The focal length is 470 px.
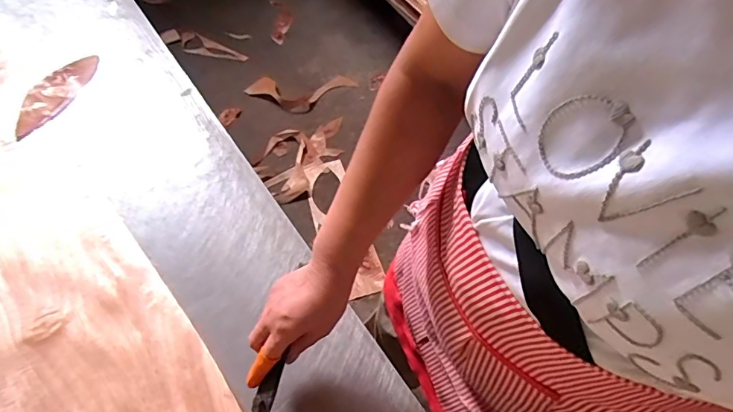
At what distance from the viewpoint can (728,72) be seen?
17.9 cm

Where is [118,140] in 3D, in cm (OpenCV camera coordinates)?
(-38.2, -10.1, 72.9)

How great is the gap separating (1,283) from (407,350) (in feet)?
1.864

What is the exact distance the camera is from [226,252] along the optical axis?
2.010ft

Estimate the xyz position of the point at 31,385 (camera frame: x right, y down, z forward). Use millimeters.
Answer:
(-350, 188, 495)

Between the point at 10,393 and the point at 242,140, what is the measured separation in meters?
1.310

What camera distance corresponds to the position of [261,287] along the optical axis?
22.99 inches

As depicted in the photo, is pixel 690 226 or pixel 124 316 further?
pixel 124 316

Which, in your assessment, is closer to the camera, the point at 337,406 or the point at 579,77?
the point at 579,77

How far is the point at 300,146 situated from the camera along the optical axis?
1706 mm

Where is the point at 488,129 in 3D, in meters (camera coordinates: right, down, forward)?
(0.071, -0.045, 0.276)

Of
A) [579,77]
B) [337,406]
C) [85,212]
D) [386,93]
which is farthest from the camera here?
[85,212]

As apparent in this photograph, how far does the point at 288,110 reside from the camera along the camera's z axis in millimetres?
1835

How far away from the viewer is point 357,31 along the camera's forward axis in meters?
2.037

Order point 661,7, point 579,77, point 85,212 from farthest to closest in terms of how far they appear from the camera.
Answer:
point 85,212
point 579,77
point 661,7

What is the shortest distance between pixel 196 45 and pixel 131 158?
155.4 cm

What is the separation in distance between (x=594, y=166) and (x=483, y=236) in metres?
0.158

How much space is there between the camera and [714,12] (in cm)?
17.7

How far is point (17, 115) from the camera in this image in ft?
2.425

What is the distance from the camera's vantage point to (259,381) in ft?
1.535

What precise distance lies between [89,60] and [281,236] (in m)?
0.513

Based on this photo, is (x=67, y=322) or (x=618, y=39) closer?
(x=618, y=39)

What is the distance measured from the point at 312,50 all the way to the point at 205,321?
164.2 cm
